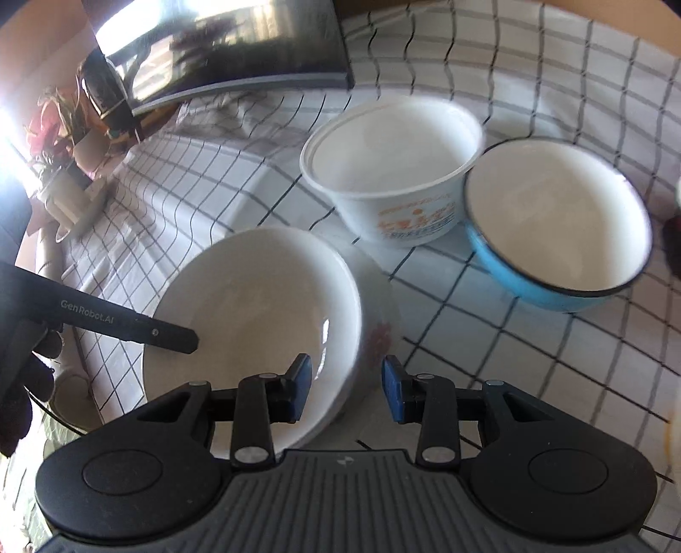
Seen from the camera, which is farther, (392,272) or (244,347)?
(392,272)

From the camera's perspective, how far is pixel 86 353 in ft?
1.072

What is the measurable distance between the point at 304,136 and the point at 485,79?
0.745 ft

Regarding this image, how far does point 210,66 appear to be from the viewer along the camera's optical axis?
36.2 cm

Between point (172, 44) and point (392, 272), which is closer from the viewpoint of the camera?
point (392, 272)

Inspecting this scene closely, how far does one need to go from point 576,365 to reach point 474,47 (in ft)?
1.013

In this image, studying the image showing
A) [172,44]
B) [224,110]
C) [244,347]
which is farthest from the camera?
[224,110]

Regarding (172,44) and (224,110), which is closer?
(172,44)

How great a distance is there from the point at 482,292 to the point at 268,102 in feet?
1.481

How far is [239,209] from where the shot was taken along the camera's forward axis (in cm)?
29.9

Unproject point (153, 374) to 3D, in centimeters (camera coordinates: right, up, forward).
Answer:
(-13.1, -6.0, 18.2)

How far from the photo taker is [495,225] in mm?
214

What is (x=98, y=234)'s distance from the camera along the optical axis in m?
0.473

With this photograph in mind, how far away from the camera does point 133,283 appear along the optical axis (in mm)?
361

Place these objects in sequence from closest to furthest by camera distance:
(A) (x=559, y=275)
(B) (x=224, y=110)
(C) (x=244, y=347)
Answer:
(C) (x=244, y=347)
(A) (x=559, y=275)
(B) (x=224, y=110)

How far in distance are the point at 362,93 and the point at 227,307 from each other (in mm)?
321

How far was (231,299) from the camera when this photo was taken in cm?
17.0

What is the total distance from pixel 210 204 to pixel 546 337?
1.138 feet

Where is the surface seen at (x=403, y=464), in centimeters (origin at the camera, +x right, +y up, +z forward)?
(1.1, -3.4, 5.4)

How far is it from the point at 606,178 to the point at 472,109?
158 mm

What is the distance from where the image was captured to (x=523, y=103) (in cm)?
22.6

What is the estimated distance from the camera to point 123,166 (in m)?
0.599

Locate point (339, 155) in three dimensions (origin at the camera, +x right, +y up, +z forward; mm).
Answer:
(-5, 121, 276)
